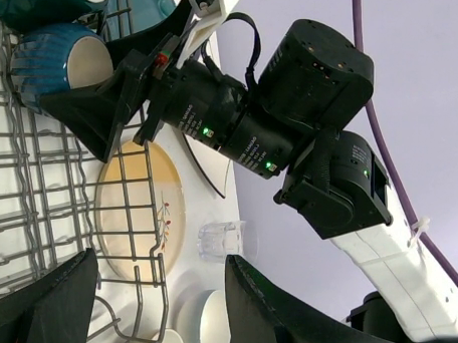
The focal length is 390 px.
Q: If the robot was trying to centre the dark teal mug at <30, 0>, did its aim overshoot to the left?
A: no
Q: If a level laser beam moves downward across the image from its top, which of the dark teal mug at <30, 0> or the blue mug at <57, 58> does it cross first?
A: the dark teal mug
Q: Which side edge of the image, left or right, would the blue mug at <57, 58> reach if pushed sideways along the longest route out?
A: right
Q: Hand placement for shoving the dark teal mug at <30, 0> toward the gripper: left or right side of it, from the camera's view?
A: left
